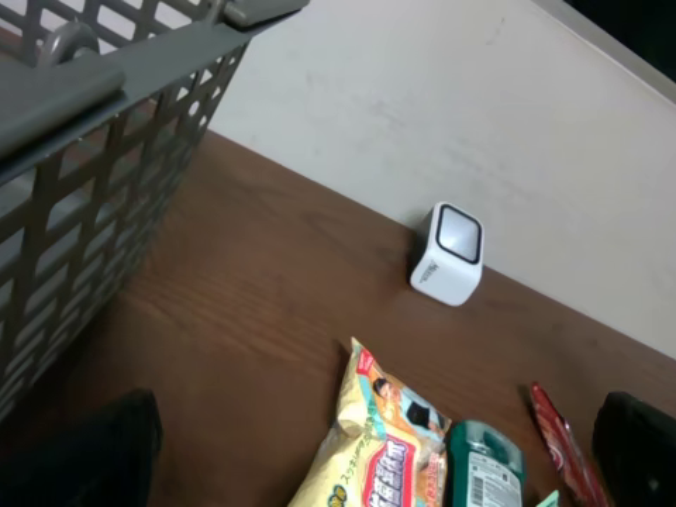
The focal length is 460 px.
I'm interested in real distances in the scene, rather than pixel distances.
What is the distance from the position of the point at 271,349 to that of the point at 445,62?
0.42 metres

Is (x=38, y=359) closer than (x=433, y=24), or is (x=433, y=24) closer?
(x=38, y=359)

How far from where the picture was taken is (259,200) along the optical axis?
0.59 meters

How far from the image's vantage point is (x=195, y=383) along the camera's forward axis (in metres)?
0.37

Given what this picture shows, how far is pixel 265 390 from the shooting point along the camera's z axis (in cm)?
39.5

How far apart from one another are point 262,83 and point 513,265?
1.604 feet

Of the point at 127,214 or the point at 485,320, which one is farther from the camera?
the point at 485,320

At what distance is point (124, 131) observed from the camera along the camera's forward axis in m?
0.17

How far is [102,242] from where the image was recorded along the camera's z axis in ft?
0.74

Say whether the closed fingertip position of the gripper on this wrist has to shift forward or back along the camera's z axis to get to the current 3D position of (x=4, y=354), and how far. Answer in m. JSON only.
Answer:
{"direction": "forward", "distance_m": 0.094}

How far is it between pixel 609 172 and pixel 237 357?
23.00 inches

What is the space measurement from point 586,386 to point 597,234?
24.4cm

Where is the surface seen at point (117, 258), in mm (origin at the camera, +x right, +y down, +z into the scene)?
(-130, 3, 282)

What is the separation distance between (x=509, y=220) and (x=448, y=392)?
33.2 cm

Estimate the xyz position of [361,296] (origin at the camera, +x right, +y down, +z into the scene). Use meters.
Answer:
(0.029, 0.051, 0.548)

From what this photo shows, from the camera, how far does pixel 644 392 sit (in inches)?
27.58

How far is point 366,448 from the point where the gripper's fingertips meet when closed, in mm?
273

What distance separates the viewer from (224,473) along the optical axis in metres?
0.33

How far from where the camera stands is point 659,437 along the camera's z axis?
6.9cm

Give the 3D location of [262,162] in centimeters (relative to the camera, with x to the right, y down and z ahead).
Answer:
(-10.7, -13.1, 66.9)

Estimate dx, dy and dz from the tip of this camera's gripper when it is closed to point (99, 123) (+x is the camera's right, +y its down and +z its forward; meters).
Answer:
(-0.057, -0.061, 0.005)

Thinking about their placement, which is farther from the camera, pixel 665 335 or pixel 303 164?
pixel 665 335

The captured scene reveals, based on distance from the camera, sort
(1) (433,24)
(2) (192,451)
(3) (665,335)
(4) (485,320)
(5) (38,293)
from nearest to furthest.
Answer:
(5) (38,293)
(2) (192,451)
(1) (433,24)
(4) (485,320)
(3) (665,335)

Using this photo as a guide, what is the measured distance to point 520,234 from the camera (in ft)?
2.36

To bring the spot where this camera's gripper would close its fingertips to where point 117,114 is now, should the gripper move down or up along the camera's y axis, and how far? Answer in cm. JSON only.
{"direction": "up", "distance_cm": 6.5}

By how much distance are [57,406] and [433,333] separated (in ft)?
1.27

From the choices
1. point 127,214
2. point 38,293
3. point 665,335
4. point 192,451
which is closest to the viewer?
point 38,293
